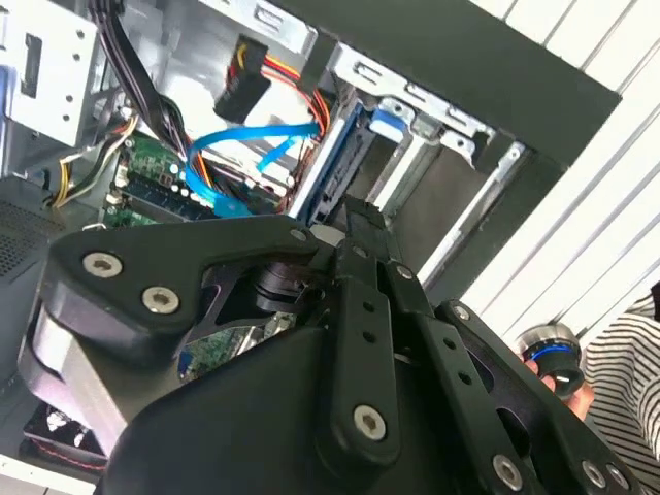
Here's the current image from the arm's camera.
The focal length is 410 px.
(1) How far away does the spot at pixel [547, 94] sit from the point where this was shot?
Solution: 17.4 cm
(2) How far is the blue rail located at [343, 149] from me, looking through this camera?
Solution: 21.6 cm
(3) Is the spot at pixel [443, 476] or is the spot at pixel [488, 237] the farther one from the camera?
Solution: the spot at pixel [488, 237]
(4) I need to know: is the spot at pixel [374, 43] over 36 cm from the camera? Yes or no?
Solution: no
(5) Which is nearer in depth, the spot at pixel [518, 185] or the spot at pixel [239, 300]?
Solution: the spot at pixel [239, 300]
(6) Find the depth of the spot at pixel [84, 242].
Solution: 7.4 cm
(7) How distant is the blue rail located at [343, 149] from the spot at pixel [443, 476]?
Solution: 17.4 cm
